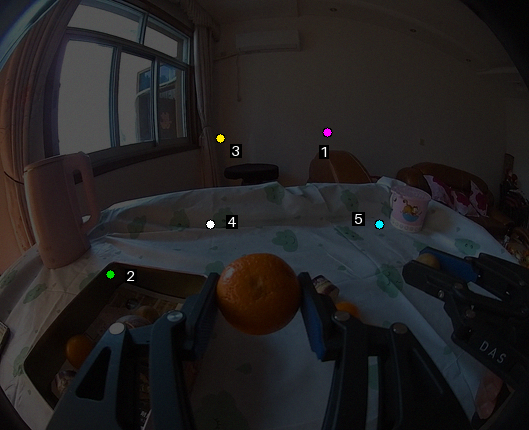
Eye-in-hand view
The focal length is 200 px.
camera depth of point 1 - 217 centimeters
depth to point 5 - 39 centimeters
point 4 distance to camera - 40 centimeters
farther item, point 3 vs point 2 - point 3
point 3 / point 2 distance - 254 centimeters
